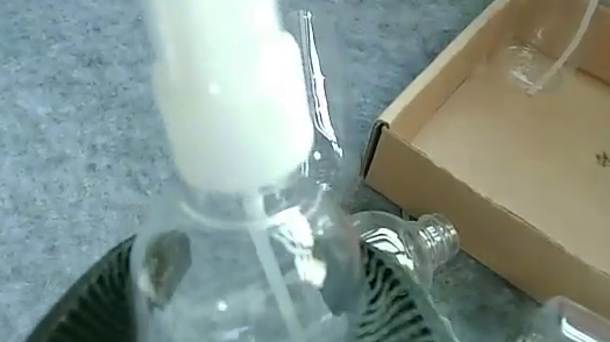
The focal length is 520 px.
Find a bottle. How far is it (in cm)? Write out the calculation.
Position in the image: (424, 244)
Edges: (380, 211), (447, 262)
Size in the image = √((447 - 380)² + (262 - 211)²) = 84 px
True size ≈ 3.4 cm
Distance from the camera = focal length × true size / size in the image = 520 × 3.4 / 84 = 21.0 cm
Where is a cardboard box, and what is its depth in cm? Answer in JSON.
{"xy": [527, 172], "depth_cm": 25.1}
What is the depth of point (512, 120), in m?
0.272
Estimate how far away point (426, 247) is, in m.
0.198
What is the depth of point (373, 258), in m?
0.109
